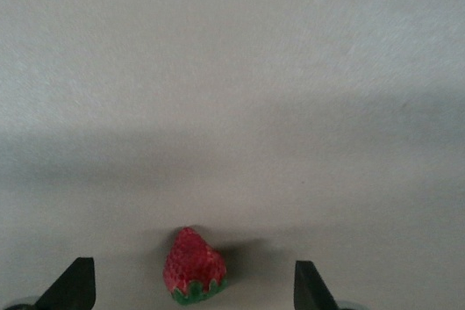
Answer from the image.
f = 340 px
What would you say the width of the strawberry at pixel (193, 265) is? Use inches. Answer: 1.2 inches
